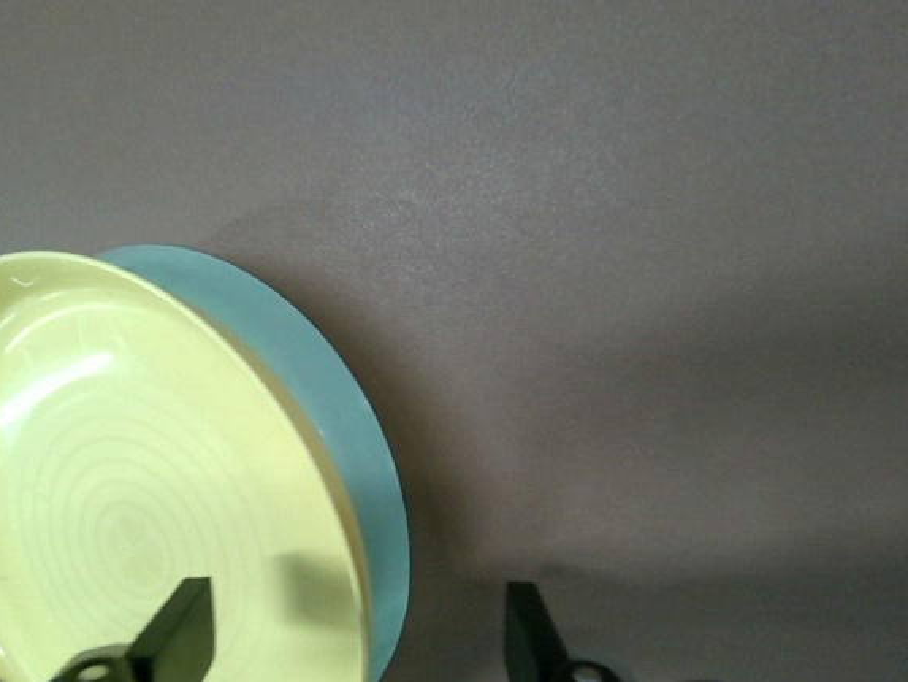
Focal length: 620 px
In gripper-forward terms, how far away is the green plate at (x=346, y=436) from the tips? About 0.6 inches, forward only.
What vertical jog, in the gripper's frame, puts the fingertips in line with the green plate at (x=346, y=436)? It's 1.7 inches up in the gripper's frame.
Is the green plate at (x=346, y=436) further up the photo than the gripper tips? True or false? True.
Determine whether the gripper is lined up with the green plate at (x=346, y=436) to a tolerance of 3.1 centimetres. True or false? False
